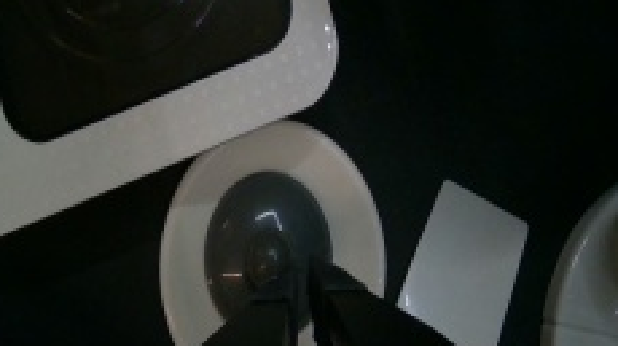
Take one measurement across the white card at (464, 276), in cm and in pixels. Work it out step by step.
Actual size ≈ 4.8 cm
Opposite edges: (412, 258), (508, 293)
Size in pixels = sqrt((508 - 412)^2 + (293 - 258)^2) = 102 px
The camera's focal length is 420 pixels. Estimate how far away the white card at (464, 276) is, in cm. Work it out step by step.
Distance = focal length * actual size / size in pixels = 420 * 4.8 / 102 = 19.8 cm
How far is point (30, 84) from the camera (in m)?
0.159
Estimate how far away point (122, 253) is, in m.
0.188
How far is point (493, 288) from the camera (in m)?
0.195
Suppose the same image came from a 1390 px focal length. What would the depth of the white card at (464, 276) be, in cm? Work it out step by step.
Distance = focal length * actual size / size in pixels = 1390 * 4.8 / 102 = 65.4 cm
